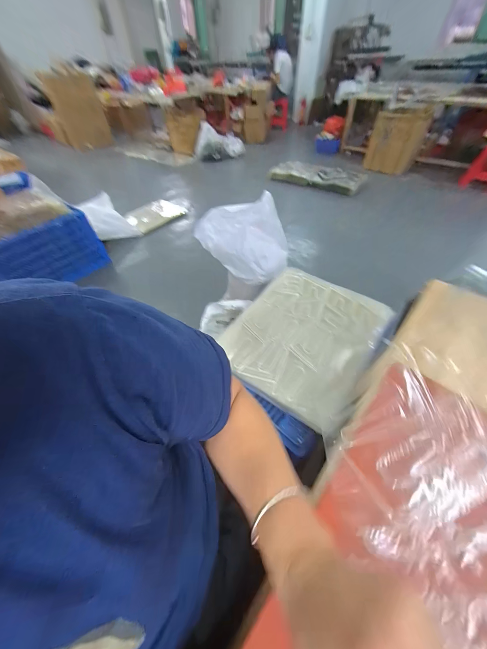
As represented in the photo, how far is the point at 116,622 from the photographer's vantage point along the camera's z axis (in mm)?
166

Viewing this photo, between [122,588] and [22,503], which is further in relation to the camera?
[122,588]

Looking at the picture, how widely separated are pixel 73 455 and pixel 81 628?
0.125m

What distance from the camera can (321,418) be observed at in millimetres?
624

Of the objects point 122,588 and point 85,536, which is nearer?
point 85,536

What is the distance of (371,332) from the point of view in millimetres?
768

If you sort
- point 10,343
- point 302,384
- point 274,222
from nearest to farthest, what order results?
point 10,343 → point 302,384 → point 274,222

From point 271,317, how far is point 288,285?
0.187 meters

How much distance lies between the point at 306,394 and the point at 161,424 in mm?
575

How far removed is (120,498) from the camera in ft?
0.483

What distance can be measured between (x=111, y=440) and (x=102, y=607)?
4.80 inches

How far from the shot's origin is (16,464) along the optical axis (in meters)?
0.114

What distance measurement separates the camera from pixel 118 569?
0.155 m

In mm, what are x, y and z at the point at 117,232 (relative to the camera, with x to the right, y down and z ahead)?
(-1242, -903, 2261)

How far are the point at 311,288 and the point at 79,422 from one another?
0.906 m

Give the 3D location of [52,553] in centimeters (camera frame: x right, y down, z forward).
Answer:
(-10.5, 12.6, 12.7)

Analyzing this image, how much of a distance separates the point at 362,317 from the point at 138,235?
2.408m

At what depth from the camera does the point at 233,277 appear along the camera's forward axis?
1.438m

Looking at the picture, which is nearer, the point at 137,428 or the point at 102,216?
the point at 137,428

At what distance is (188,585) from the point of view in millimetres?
303

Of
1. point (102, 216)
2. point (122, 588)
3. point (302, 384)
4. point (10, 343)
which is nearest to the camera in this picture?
point (10, 343)

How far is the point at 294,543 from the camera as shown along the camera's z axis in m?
0.174

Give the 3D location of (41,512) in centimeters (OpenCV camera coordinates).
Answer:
(-10.7, 10.0, 12.2)
